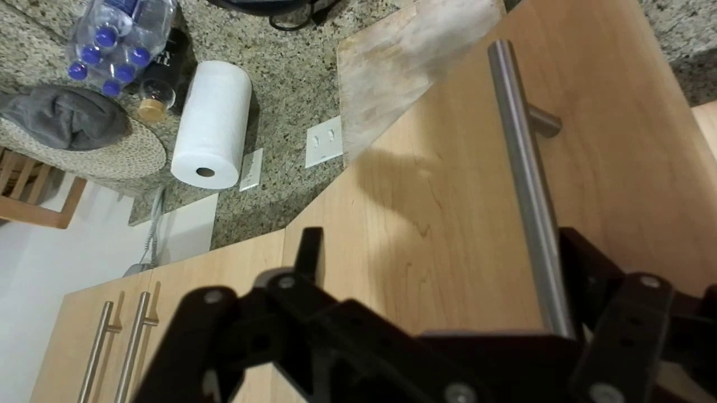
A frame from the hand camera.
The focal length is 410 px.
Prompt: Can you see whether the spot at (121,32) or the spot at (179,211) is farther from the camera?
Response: the spot at (179,211)

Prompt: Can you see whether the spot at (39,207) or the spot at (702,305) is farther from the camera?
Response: the spot at (39,207)

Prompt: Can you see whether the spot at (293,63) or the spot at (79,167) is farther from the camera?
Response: the spot at (79,167)

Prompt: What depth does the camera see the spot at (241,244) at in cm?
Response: approximately 54.8 centimeters

